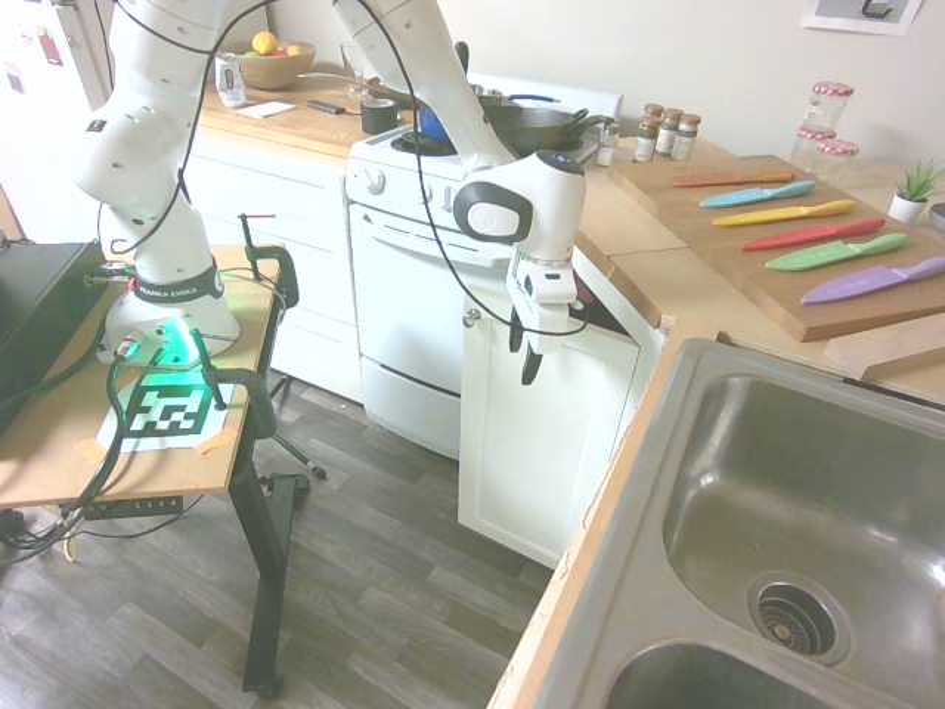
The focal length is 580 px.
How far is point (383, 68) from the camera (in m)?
0.68
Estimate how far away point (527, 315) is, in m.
0.87
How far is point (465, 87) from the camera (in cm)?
78.9
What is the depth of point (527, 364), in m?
0.90
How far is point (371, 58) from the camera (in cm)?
68.0
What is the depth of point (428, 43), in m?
0.67
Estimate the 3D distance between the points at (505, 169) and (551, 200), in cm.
7.4
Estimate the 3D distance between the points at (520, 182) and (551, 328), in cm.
20.2
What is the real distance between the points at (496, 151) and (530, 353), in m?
0.30
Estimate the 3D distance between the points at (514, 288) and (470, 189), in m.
0.21
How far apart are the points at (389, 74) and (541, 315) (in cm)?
35.7
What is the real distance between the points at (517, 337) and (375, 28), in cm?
50.7
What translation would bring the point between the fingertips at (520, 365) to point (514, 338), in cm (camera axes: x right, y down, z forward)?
-0.9, -4.5, 1.1
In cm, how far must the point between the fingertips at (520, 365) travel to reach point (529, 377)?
4.7
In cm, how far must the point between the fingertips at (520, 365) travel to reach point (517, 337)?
4.9
